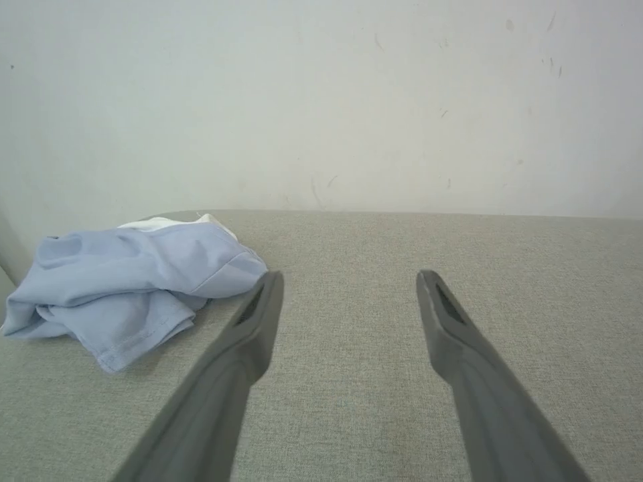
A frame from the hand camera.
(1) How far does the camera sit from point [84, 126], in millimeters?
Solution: 662
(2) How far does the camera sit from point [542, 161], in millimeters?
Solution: 568
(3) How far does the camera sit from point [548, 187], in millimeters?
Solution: 592
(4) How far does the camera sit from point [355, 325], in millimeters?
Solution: 290
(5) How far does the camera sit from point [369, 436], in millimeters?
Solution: 217
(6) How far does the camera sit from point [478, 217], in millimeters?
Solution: 461
